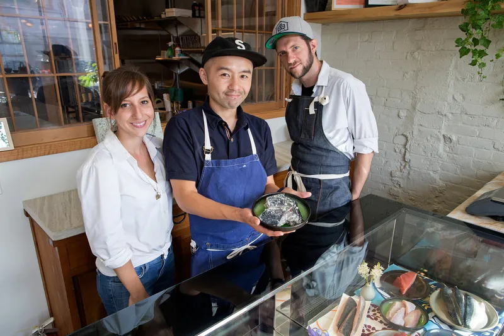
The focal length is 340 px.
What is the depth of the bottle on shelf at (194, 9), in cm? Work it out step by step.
Opposite edges: (195, 1), (193, 17)
Real size ≈ 17.8 cm
Size in pixels = sqrt((195 - 193)^2 + (17 - 1)^2) = 16 px
Depth = focal length * real size / size in pixels = 340 * 17.8 / 16 = 378.2 cm
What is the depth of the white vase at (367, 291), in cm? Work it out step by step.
Opposite edges: (367, 283), (367, 300)
Real size ≈ 5.6 cm
Size in pixels = 300 - 283 = 17 px
Depth = focal length * real size / size in pixels = 340 * 5.6 / 17 = 112.0 cm
